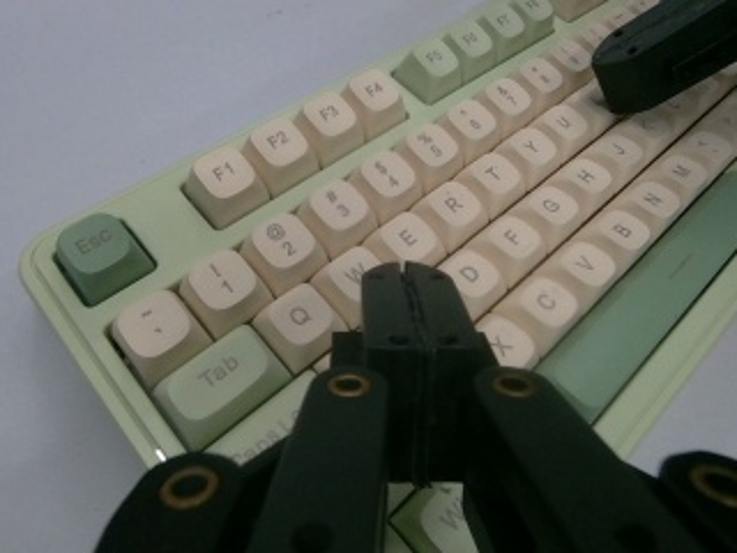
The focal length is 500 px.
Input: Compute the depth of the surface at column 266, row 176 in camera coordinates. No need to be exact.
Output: Its depth is about 144 mm.
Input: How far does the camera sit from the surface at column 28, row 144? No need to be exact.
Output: Its depth is about 187 mm.
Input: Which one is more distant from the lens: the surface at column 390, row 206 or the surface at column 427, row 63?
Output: The surface at column 427, row 63 sits farther back.
